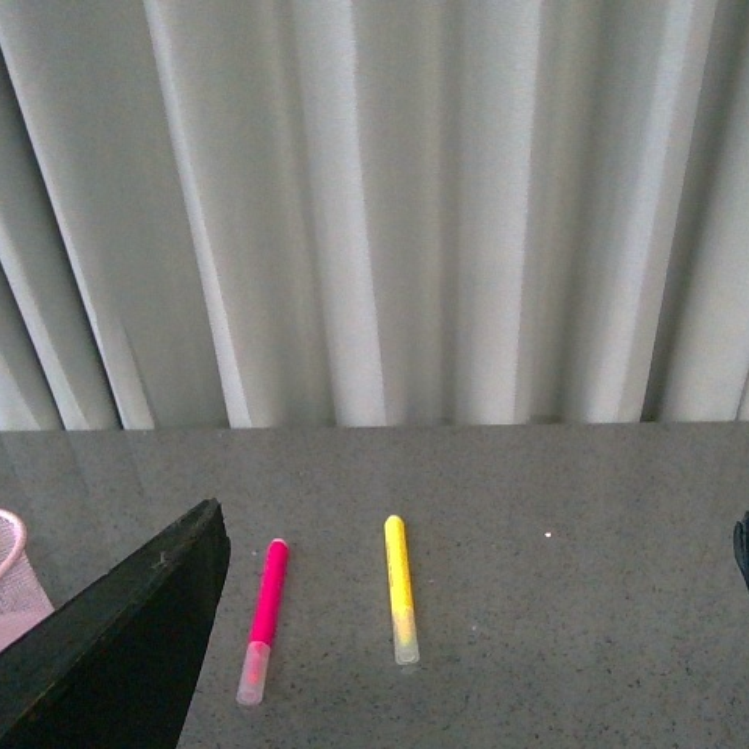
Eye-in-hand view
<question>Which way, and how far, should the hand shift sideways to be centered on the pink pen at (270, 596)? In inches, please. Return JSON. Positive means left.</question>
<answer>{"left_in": 4.6}</answer>
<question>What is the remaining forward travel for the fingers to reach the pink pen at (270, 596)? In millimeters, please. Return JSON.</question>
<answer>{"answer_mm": 233}</answer>
